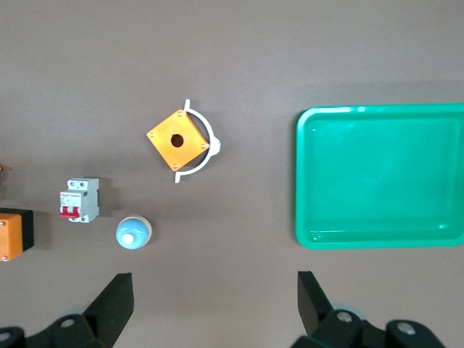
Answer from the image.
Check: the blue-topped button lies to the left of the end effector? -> Yes.
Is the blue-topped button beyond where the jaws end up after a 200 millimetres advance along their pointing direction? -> Yes.
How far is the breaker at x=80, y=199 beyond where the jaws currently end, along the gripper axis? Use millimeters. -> 316
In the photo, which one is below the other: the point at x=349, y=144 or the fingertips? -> The fingertips.
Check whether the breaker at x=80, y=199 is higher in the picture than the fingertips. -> Yes.
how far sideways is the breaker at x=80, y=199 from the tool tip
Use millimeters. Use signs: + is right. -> -249
